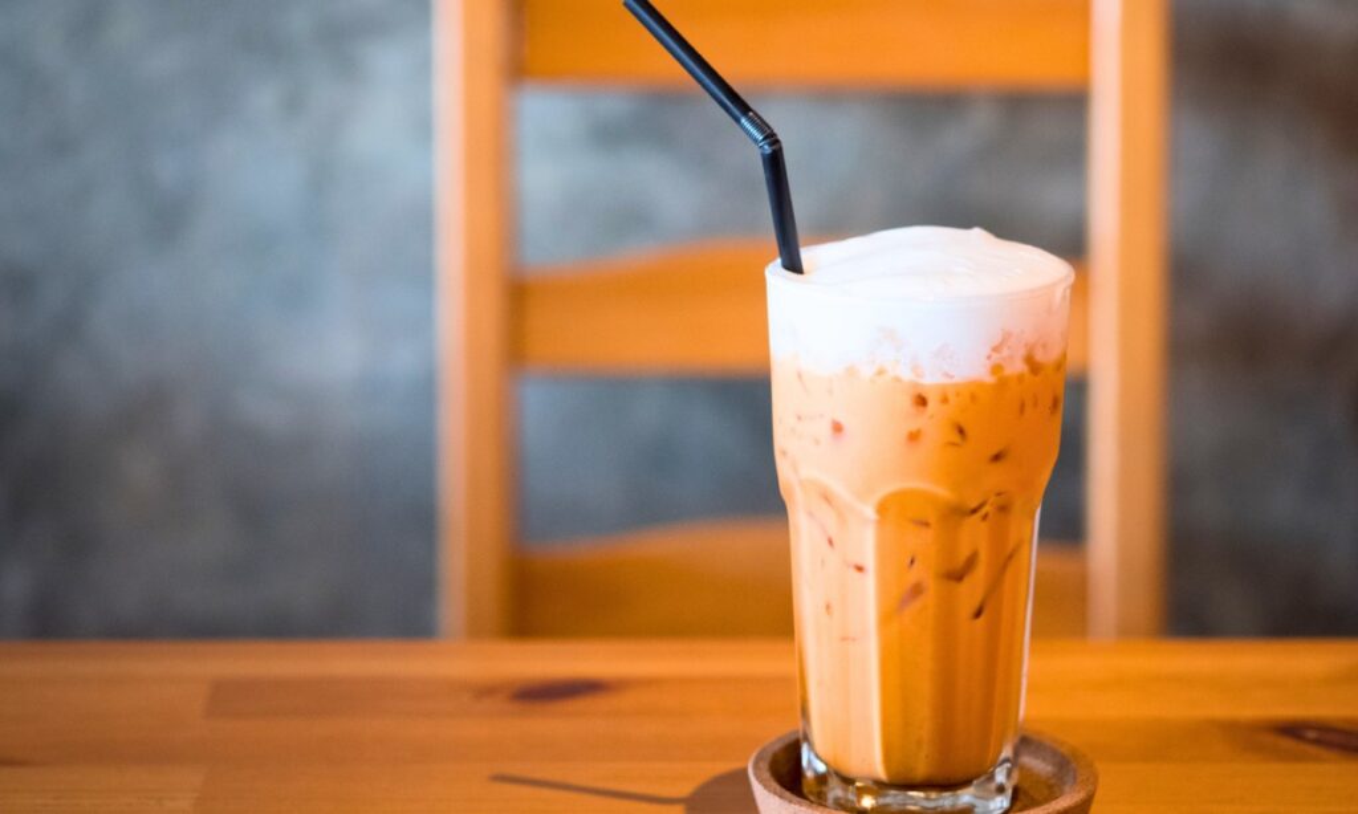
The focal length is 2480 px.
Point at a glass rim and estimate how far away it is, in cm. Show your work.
Position in the image: (917, 300)
Opposite edges: (765, 279), (1069, 289)
Size in the image = sqrt((1069 - 765)^2 + (289 - 279)^2) = 304 px
Real size ≈ 8.8 cm
Depth = focal length * real size / size in the image = 2480 * 8.8 / 304 = 71.8 cm
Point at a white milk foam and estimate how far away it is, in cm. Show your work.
Position in the image: (919, 305)
Opposite edges: (771, 308), (1069, 300)
Size in the image = sqrt((1069 - 771)^2 + (308 - 300)^2) = 298 px
Real size ≈ 8.5 cm
Depth = focal length * real size / size in the image = 2480 * 8.5 / 298 = 70.7 cm
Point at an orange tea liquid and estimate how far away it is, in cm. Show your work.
Position in the image: (911, 562)
Opposite edges: (907, 781), (919, 383)
Size in the image = sqrt((919 - 907)^2 + (781 - 383)^2) = 398 px
Real size ≈ 11.8 cm
Depth = focal length * real size / size in the image = 2480 * 11.8 / 398 = 73.5 cm
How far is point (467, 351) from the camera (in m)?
1.070
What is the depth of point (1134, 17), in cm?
106.1
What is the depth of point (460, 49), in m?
1.065
